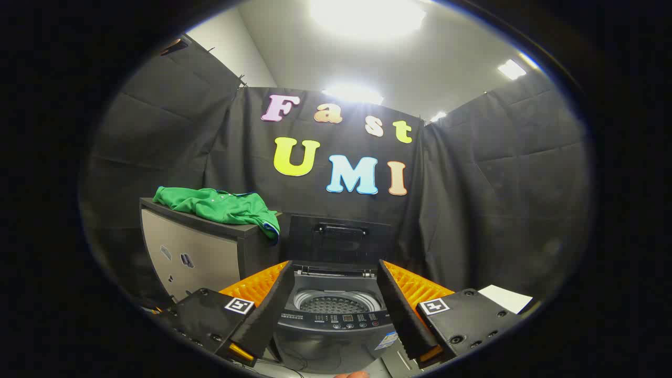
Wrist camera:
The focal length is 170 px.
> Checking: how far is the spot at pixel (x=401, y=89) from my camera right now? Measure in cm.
214.3 cm
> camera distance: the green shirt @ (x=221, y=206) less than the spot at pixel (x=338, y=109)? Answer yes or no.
yes
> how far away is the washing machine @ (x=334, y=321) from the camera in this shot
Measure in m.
0.301 m
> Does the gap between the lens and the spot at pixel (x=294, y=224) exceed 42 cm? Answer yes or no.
yes
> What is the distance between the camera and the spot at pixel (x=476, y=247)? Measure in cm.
72.6 cm
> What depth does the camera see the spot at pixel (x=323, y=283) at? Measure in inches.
21.4 in
